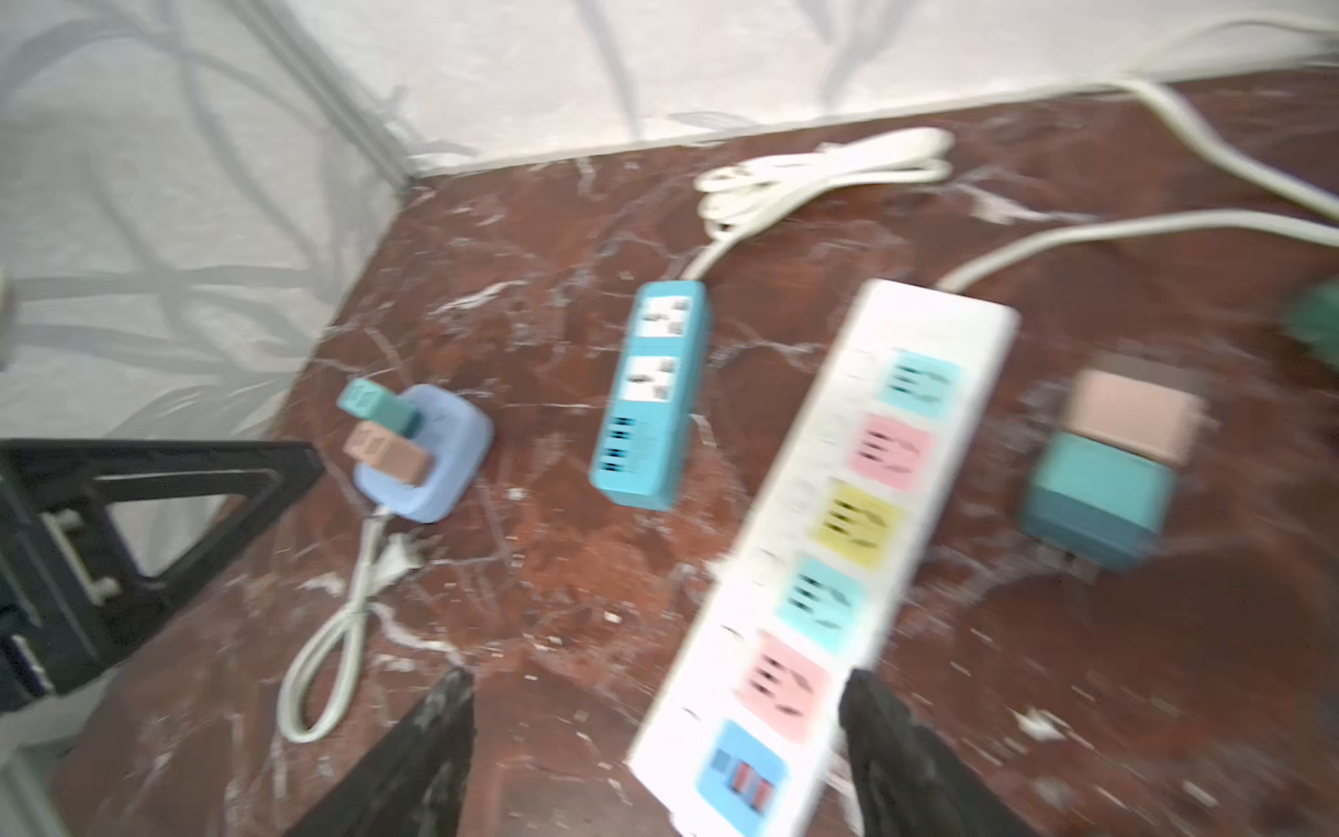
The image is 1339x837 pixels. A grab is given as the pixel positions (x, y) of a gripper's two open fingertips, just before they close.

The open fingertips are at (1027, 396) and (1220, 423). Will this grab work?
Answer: Yes

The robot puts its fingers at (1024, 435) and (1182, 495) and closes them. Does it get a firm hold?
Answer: Yes

